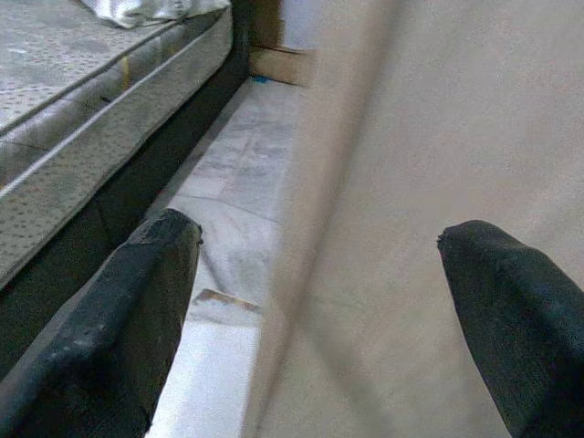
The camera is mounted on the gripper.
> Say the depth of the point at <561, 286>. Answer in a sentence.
The point at <561, 286> is at a depth of 6.6 centimeters.
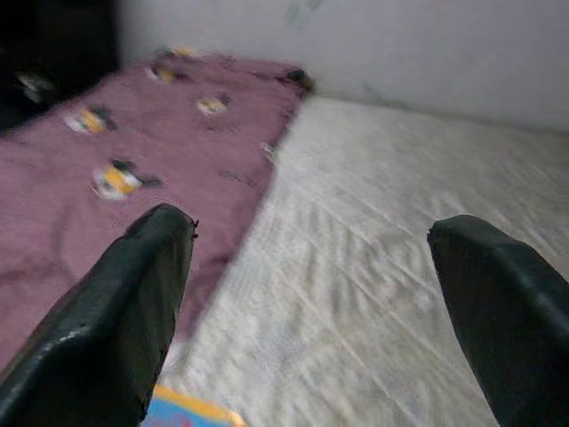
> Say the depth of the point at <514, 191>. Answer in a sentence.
The point at <514, 191> is at a depth of 91.1 centimeters.
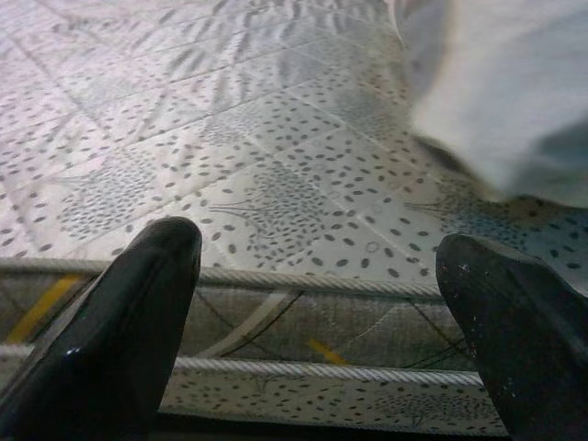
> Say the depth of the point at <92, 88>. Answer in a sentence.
The point at <92, 88> is at a depth of 45.5 centimeters.
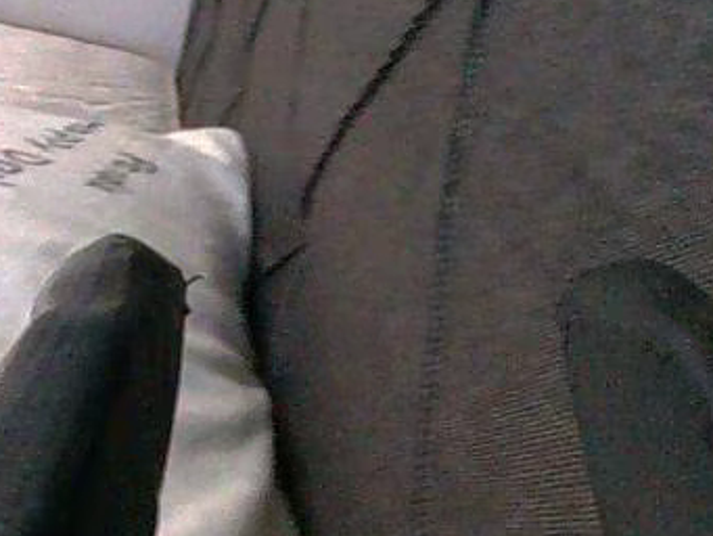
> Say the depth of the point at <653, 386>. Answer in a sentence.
The point at <653, 386> is at a depth of 8.3 centimeters.
